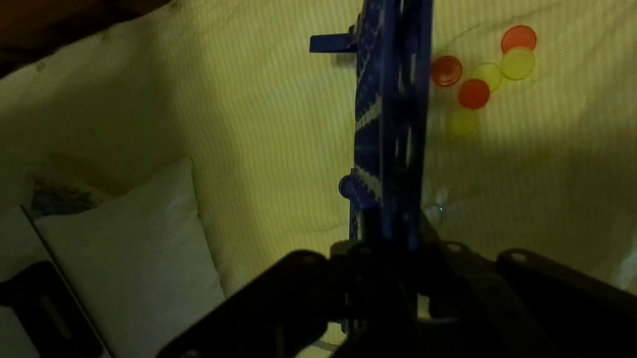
Question: distance from the holder seen at 396,119 to pixel 90,71?
Answer: 55.5 centimetres

Question: How distant is pixel 93,55 from pixel 633,270?
Answer: 70.0 centimetres

Question: Please report the distance between the lens and pixel 19,64.
Answer: 60.0 centimetres

Question: What is the depth value of pixel 91,137?
Answer: 57.3 centimetres

Question: Please give distance of pixel 95,333 from pixel 19,64.
Answer: 42.4 centimetres

